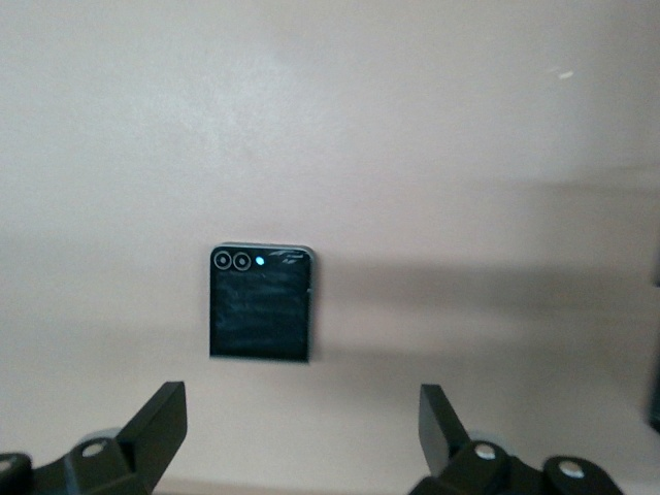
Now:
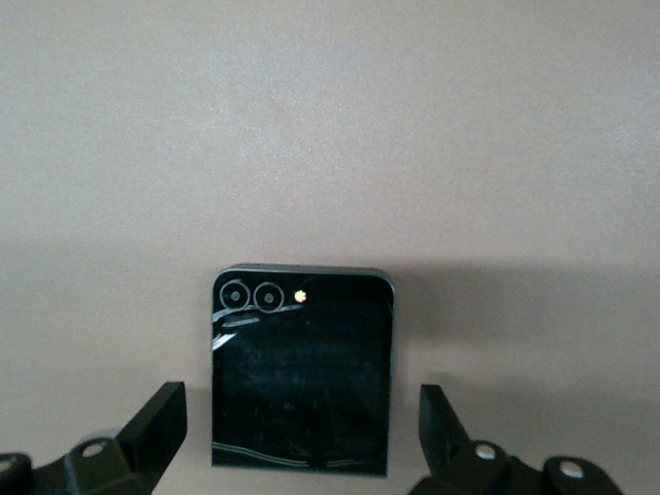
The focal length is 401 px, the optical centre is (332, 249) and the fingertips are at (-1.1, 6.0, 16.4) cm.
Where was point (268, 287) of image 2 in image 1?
[242, 255]
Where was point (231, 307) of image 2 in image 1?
[221, 267]
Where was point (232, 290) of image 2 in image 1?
[221, 257]
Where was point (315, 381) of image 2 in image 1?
[267, 309]
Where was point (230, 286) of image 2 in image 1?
[220, 254]
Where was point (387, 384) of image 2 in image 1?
[306, 309]
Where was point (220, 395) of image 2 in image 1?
[214, 317]
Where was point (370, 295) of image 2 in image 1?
[299, 260]
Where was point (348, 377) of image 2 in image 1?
[285, 308]
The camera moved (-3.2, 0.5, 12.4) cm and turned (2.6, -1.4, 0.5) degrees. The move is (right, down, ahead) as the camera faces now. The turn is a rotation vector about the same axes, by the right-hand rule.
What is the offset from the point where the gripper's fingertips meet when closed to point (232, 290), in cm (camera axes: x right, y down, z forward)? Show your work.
Match in image 1: (221, 257)
Lens distortion: small, but the point shifts too little to triangulate reliably
Estimated depth ≈ 15.6 cm
Right of the camera = (x - centre x) × depth / focal length = (232 - 332) × 15.6 / 401 = -3.9 cm
Down from the camera = (y - centre y) × depth / focal length = (290 - 249) × 15.6 / 401 = 1.6 cm
Offset = (right, down, depth) - fingertips = (-3.9, 1.6, 15.6) - (-1.1, 6.0, 16.4) = (-2.8, -4.4, -0.8) cm
Between the fingers? no
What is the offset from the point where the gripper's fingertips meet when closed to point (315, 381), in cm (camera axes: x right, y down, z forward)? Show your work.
Match in image 1: (267, 309)
Lens distortion: small
Corrected for the turn = (267, 309) rotated by (-2.6, 1.4, -0.5) degrees = (277, 328)
Disparity in y = 328 - 381 = -53 px
Pixels from centre = 328 - 249 = 79 px
Depth = (focal length × move down - pixels from centre × move ahead) / disparity = (401 × 0.5 - 79 × 12.4) / (-53) = (200.5 - 979.6) / (-53) = -779.1 / (-53) = 14.7 cm
Right of the camera = (x - centre x) × depth / focal length = (315 - 332) × 14.7 / 401 = -0.6 cm
Down from the camera = (y - centre y) × depth / focal length = (381 - 249) × 14.7 / 401 = 4.8 cm
Offset = (right, down, depth) - fingertips = (-0.6, 4.8, 14.7) - (-1.1, 6.0, 16.4) = (0.5, -1.2, -1.7) cm
Between the fingers? maybe
